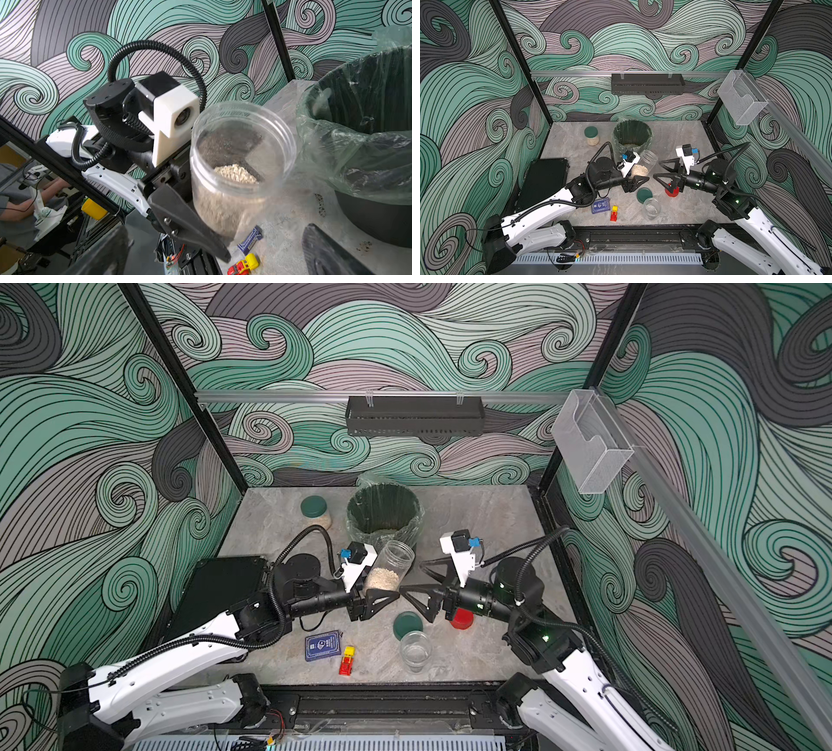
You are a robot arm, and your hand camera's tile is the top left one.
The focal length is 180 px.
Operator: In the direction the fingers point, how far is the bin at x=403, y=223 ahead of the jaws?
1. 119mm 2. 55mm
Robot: 1
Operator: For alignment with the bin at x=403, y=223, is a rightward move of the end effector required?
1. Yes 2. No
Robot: 1
